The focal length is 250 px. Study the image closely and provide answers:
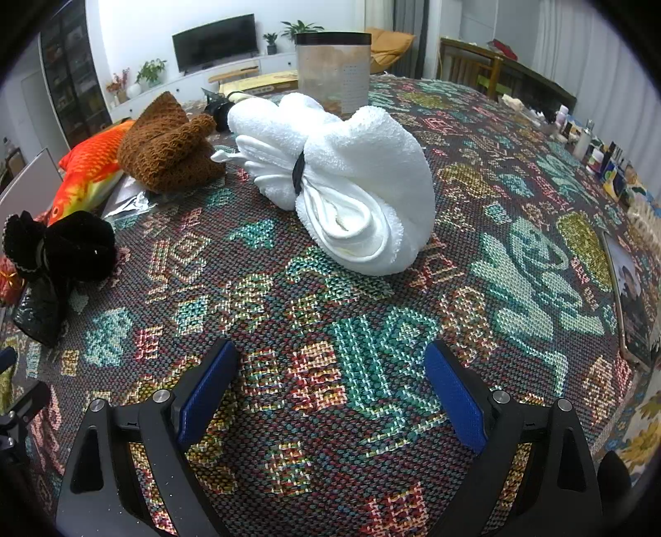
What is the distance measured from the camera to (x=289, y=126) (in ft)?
0.413

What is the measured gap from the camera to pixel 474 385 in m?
0.072

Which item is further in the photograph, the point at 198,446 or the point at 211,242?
the point at 211,242

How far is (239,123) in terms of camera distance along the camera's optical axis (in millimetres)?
135

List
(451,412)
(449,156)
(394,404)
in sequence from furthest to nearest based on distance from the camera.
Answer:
(449,156), (394,404), (451,412)

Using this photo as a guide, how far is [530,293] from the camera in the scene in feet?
0.418

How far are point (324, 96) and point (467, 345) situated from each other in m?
0.267

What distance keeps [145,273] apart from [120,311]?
0.033 meters

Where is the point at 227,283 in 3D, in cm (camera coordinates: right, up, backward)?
(-5.7, -0.5, -13.9)

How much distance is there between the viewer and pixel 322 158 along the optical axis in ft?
0.369

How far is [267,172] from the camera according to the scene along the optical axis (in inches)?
5.64

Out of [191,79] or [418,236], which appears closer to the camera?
[418,236]

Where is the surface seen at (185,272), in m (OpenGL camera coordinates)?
(-0.089, 0.001, -0.144)

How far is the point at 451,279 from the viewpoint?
13.6 cm

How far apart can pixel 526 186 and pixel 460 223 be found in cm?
14.3

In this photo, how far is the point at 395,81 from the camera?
444 mm

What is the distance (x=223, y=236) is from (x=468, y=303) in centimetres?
15.7
